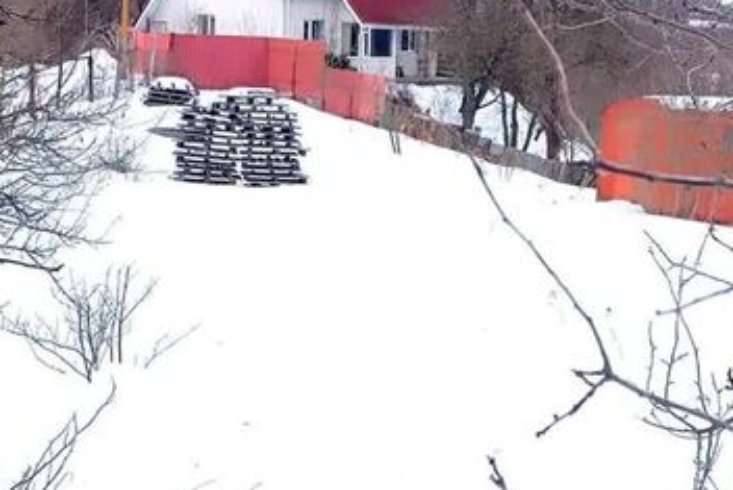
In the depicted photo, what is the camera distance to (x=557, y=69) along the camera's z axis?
4.17 ft

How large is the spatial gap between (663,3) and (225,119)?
17539mm

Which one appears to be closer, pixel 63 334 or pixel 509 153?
pixel 63 334

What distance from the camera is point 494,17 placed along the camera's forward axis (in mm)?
26680

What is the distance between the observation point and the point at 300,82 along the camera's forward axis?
108 feet

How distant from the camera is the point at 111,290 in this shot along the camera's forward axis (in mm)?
11439

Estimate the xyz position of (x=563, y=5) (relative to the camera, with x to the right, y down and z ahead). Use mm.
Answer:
(387, -471, 2693)

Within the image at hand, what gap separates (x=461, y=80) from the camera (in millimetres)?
29828

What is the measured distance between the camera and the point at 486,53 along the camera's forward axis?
93.0ft

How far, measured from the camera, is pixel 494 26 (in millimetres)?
27255

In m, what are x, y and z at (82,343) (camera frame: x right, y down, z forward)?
(-2.15, 0.74, 10.49)

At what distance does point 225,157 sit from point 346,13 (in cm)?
1764

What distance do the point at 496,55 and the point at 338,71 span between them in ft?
15.2

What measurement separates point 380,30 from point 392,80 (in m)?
3.38

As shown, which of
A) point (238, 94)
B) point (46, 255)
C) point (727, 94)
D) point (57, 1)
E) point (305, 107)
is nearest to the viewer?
point (727, 94)

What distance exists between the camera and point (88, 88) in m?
15.4

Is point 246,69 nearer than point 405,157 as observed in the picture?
No

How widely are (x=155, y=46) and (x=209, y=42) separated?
4.30ft

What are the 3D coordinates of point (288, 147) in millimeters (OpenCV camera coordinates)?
(-1153, -1449, 20414)

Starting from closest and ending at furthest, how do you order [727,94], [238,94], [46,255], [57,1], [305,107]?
[727,94], [46,255], [57,1], [238,94], [305,107]

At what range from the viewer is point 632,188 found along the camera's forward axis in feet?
66.9

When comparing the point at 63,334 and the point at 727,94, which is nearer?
the point at 727,94

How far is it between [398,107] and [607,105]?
41.5 feet
